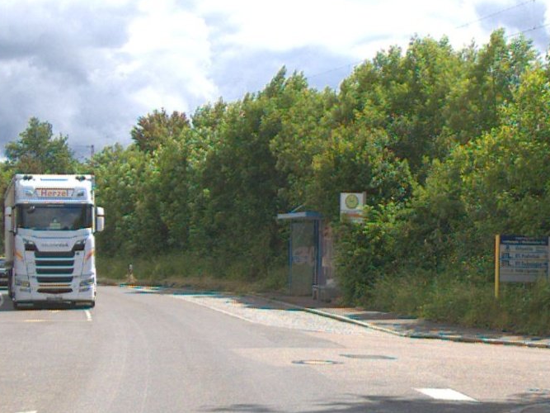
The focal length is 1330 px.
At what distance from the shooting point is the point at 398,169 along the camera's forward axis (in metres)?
42.8

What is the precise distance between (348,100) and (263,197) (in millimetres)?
12633

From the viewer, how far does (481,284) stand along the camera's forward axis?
34.9 m

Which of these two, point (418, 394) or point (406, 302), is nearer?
point (418, 394)

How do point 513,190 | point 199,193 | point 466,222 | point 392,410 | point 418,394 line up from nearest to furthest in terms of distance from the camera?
point 392,410
point 418,394
point 513,190
point 466,222
point 199,193

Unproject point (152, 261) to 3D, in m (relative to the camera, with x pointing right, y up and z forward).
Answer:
(-7.16, -3.07, 77.78)

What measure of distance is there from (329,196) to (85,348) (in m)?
21.0

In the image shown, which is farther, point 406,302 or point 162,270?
point 162,270

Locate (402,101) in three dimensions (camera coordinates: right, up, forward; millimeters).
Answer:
(4333, 3390, 45217)

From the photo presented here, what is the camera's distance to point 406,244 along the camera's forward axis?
39710 mm

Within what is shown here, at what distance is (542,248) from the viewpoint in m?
32.3

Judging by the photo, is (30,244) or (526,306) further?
(30,244)

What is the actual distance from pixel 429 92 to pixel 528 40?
275 inches

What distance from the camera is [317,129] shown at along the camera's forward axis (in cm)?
5190

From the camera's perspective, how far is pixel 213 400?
14365mm

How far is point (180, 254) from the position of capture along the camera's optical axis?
244ft

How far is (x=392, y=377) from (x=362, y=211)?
2501cm

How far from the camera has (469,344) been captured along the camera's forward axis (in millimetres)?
26422

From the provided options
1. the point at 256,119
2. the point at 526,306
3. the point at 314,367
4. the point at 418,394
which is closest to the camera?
the point at 418,394

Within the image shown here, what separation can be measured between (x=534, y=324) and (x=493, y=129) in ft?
27.2

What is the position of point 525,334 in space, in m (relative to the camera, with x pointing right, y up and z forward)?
(5.68, -2.74, 30.07)

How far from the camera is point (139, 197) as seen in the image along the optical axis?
7894 centimetres

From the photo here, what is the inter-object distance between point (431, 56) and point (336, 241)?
7.25 m
